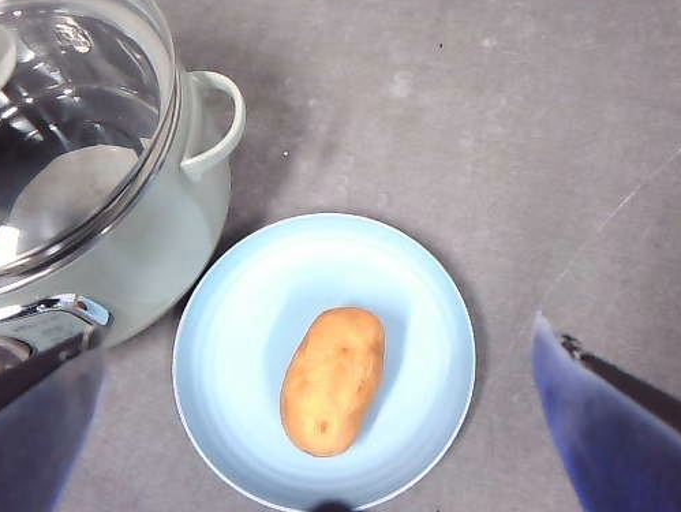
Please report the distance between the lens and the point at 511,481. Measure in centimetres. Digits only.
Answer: 6.7
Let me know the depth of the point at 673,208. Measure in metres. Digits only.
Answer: 0.455
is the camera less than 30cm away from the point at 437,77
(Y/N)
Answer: N
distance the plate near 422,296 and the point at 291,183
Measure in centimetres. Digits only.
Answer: 14.2
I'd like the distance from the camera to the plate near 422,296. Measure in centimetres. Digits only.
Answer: 43.8
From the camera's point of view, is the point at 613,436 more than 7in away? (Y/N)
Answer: N
